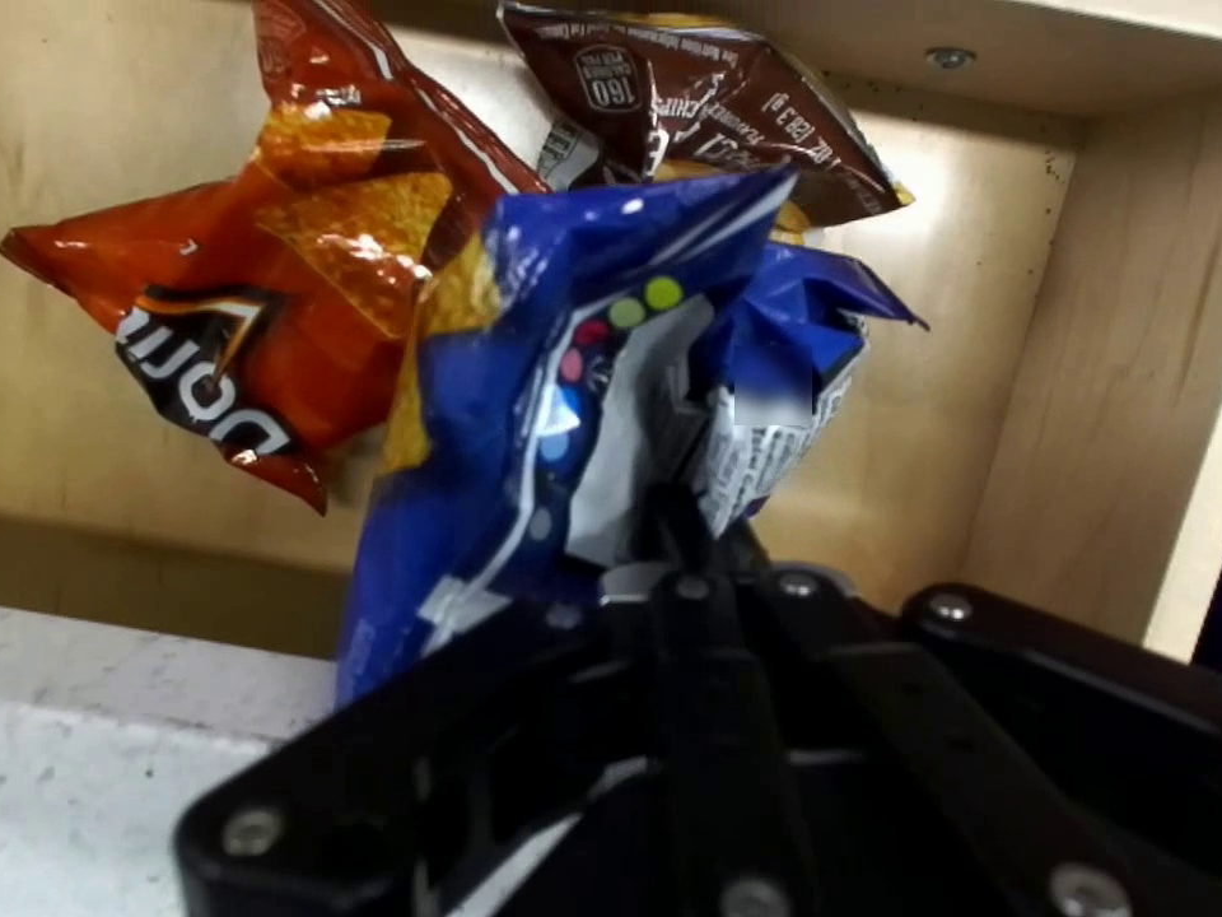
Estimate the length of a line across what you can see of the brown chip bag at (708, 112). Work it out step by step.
Physical size ≈ 9.8 cm
Opposite edges: (522, 57), (884, 164)
Apparent size = √((884 - 522)² + (164 - 57)²) = 377 px
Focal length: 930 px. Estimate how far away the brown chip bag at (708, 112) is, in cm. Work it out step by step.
Depth = focal length · physical size / apparent size = 930 · 9.8 / 377 = 24.2 cm
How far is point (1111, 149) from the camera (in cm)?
26.9
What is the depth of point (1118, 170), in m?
0.265
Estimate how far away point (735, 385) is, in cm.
15.1
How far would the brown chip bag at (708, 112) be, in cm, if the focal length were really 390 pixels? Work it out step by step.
Depth = focal length · physical size / apparent size = 390 · 9.8 / 377 = 10.1 cm
